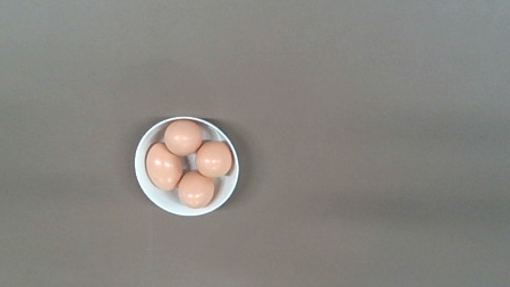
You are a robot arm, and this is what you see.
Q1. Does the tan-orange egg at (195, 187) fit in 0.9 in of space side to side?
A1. no

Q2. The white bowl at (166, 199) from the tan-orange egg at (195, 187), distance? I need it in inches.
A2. 1.9

